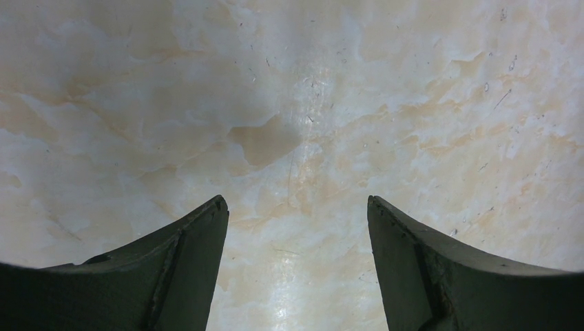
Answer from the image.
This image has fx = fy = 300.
How do pixel <7, 140> and pixel <545, 228> compare, which is closer to the camera?
A: pixel <7, 140>
B: pixel <545, 228>
=> A
What's the z-distance of pixel <282, 112> from the camera?
A: 8.0 cm
B: 35.7 cm
C: 16.9 cm
=> C
How far away does pixel <359, 200> sit from the point where this was shot?
A: 21.4 cm
B: 12.5 cm
=> A
Estimate the distance between the camera and pixel <154, 14>.
A: 13.1 cm
B: 6.2 cm
C: 2.9 cm
=> A
camera to pixel <328, 89> longer than camera to pixel <540, 244>?
A: Yes
B: No
=> B
In three-dimensional space, how far apart are pixel <154, 14> and pixel <7, 140>?
A: 1.2 cm
B: 8.6 cm
C: 2.3 cm
D: 4.5 cm
=> B
